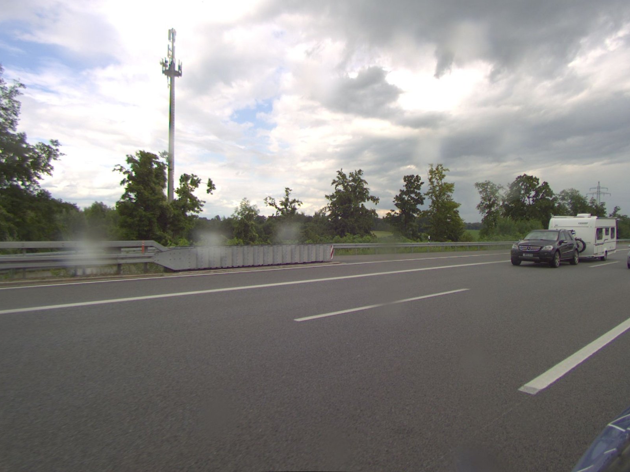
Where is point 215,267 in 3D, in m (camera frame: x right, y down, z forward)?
(-3.93, 1.21, 15.44)

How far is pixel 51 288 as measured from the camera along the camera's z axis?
33.1ft

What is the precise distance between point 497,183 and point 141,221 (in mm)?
59248

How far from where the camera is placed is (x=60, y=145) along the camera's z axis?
29.2m

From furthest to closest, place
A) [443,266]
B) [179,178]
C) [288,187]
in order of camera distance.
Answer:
[288,187] → [179,178] → [443,266]

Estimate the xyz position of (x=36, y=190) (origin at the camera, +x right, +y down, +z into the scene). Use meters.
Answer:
(-20.11, -3.14, 27.81)

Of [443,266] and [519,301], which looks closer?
[519,301]

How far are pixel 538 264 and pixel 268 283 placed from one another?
14.0 meters

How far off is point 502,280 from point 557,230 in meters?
9.34

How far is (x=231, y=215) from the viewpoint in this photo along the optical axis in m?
30.8

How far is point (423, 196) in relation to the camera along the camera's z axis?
142 feet

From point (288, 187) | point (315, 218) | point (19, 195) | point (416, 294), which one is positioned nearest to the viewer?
point (416, 294)

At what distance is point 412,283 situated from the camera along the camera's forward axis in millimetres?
11336

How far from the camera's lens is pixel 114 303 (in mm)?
8006

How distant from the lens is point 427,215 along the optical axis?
48.6 metres

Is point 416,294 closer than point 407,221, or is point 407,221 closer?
point 416,294

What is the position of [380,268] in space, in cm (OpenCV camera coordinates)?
(265, 127, 1586)

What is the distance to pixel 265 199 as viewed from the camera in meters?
35.8

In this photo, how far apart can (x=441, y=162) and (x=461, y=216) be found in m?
7.56

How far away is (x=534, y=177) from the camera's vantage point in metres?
71.7

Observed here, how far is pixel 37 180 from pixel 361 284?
26999mm

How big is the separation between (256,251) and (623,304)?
12094mm

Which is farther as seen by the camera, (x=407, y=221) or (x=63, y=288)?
(x=407, y=221)
